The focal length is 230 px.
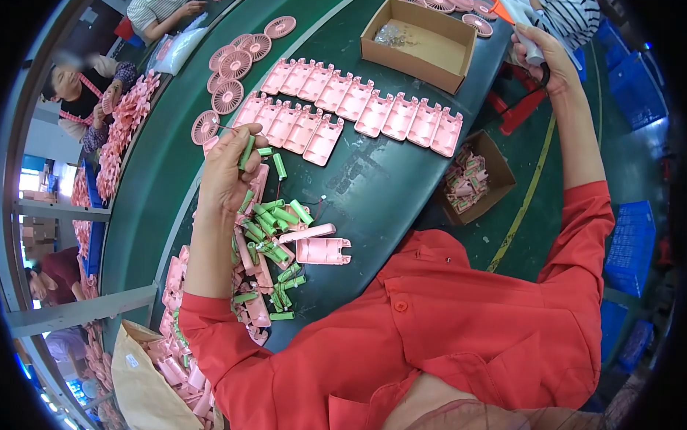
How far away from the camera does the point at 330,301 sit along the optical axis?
392mm

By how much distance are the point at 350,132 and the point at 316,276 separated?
26.7 cm

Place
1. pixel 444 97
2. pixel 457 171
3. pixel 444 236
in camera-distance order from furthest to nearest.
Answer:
pixel 457 171 > pixel 444 236 > pixel 444 97

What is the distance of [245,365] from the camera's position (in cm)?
20.5

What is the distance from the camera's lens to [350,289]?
39.0 cm

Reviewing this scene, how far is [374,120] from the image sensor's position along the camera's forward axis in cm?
38.6

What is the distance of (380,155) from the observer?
1.282ft

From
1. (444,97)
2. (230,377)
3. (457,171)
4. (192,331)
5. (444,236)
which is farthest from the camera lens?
(457,171)

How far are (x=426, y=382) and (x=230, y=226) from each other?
294 millimetres

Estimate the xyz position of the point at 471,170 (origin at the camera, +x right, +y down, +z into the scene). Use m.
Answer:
(0.639, -0.220, 0.994)

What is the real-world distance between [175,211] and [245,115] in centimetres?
29.7

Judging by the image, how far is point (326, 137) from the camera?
394mm

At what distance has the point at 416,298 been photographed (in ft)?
0.820

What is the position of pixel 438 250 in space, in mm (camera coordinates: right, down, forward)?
(191, 72, 429)

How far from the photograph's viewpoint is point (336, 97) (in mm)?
393

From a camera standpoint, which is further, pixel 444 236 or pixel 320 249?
pixel 444 236

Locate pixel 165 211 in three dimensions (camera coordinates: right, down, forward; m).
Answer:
(-0.467, -0.009, 0.464)

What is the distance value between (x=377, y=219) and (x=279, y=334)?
30.0 centimetres

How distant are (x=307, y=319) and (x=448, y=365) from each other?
29.7 cm

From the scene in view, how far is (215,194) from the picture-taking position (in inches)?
9.52

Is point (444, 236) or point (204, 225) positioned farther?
point (444, 236)

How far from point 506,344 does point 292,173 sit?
1.335ft

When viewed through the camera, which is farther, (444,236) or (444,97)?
(444,236)
